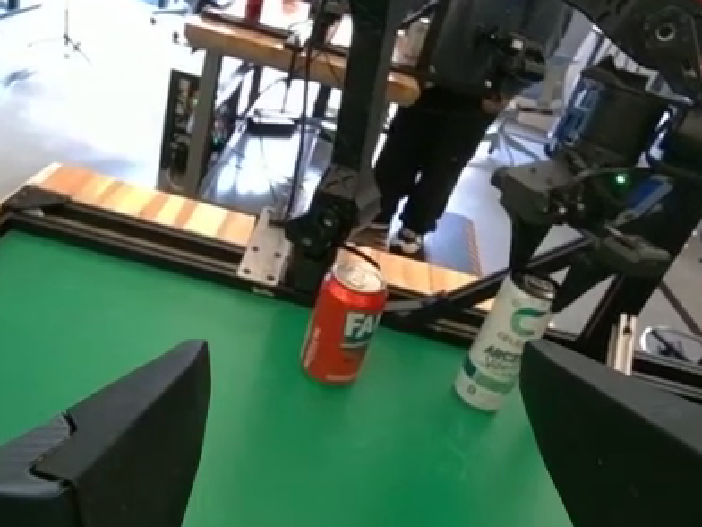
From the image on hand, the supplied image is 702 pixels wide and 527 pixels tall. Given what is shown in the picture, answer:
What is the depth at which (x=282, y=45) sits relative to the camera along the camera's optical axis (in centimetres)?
183.2

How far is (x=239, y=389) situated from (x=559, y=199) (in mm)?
343

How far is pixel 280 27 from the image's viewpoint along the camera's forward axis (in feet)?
6.248

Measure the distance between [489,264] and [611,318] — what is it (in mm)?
2134

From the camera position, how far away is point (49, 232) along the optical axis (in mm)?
677

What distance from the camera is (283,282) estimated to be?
705 millimetres

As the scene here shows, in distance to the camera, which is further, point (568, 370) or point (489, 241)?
point (489, 241)

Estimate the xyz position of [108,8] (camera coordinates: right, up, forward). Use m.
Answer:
(-2.013, 2.112, 4.656)

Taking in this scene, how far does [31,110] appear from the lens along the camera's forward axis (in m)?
2.814

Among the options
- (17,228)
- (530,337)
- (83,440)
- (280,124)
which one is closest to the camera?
(83,440)

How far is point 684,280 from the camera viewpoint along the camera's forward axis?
123.82 inches

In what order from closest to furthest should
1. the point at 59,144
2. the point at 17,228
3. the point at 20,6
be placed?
the point at 17,228, the point at 59,144, the point at 20,6

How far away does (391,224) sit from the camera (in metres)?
2.472

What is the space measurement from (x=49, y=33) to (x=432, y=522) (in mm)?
4423

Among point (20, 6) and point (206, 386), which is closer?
point (206, 386)

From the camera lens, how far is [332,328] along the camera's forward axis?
564mm

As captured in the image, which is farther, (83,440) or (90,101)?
(90,101)

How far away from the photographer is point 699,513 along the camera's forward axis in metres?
0.067

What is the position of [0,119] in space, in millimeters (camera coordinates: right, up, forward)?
(-1673, 688, 2648)

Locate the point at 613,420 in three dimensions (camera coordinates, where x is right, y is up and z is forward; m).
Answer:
(0.036, -0.022, 0.082)

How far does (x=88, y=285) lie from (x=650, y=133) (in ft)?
1.888

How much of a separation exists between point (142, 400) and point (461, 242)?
2812 millimetres

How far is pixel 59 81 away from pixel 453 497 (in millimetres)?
3484
